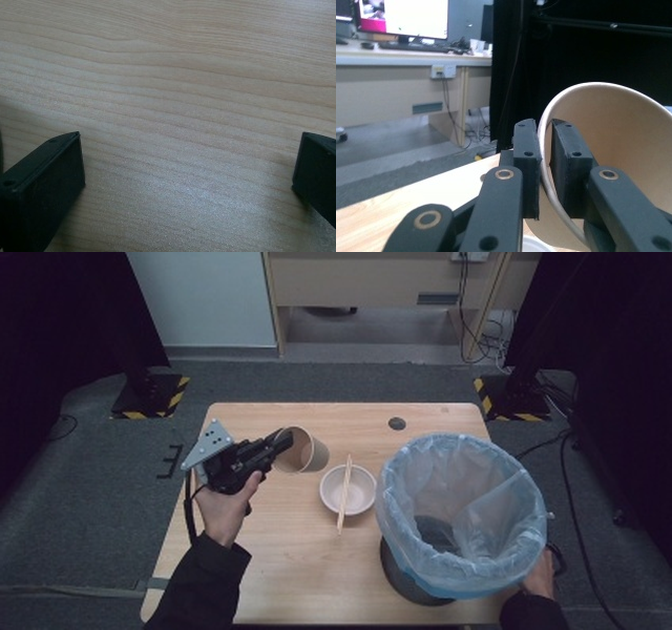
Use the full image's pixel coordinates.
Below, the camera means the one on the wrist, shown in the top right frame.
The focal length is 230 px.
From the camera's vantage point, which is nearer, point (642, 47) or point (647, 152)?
point (647, 152)

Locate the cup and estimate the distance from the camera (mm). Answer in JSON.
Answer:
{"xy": [637, 152], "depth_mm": 160}

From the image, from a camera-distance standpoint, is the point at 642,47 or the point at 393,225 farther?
the point at 642,47

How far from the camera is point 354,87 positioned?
1.314 metres

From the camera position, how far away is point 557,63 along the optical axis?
1.497 metres

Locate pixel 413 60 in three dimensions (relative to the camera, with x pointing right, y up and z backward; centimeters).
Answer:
(-55.4, 40.3, -143.7)

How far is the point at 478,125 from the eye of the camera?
2.356m

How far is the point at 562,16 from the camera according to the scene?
1.383m

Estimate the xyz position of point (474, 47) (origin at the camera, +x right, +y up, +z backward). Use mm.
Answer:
(-256, 706, -2076)

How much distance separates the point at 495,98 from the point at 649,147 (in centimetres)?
152.1

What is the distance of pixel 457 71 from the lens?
166.3cm

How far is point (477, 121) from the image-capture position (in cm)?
246.8

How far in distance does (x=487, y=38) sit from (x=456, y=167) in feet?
4.430

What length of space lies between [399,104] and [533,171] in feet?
5.187

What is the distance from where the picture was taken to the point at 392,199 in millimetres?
478

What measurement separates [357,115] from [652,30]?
5.356ft

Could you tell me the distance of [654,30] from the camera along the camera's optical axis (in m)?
1.003

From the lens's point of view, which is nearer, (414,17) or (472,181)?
(472,181)
